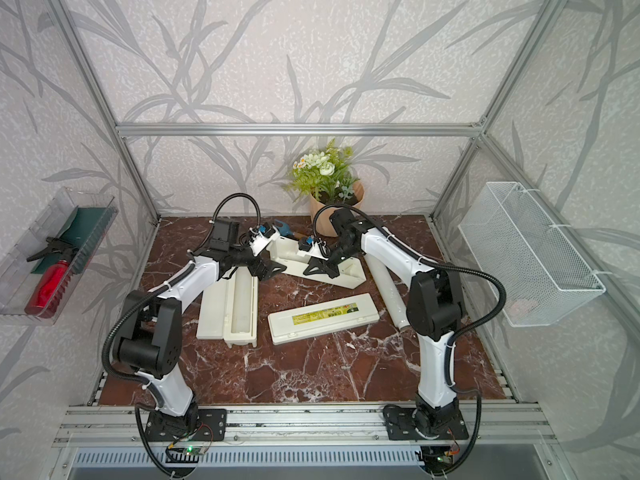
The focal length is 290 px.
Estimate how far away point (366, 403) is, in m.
0.791
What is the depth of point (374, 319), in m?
0.927
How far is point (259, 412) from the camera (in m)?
0.781
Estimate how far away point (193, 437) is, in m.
0.727
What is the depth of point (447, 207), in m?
1.194
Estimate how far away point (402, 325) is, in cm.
89.0
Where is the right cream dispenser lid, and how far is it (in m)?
(336, 315), 0.914 m
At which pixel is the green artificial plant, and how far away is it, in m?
(329, 173), 0.938 m
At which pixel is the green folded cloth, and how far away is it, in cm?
(97, 220), 71.4 cm
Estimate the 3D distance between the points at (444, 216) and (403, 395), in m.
0.751
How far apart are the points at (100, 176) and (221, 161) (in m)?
0.390
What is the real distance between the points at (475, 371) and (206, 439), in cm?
75.8
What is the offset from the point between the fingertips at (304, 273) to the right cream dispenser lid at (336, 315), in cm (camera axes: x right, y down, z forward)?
9.9, 13.1, 1.5
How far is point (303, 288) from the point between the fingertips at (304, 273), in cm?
13.1
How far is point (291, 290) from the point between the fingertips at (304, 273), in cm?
13.6
